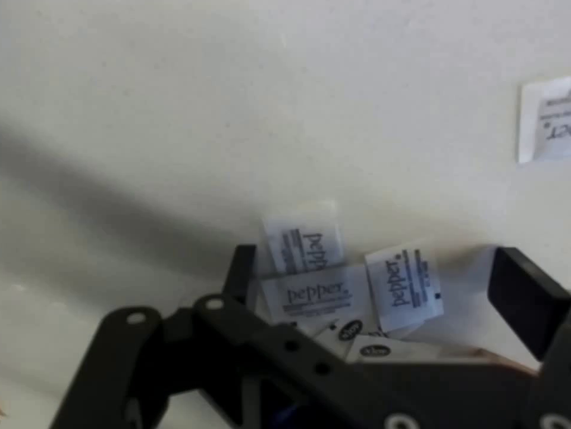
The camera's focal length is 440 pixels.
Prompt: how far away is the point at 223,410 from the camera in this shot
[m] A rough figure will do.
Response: 0.11 metres

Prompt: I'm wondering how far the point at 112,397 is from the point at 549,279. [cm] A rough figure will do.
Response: 12 centimetres

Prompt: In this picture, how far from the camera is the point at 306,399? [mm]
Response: 79 millimetres

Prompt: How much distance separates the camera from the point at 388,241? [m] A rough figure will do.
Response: 0.16 metres

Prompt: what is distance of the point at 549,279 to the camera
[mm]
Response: 130 millimetres

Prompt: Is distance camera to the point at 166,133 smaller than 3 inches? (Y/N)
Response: N

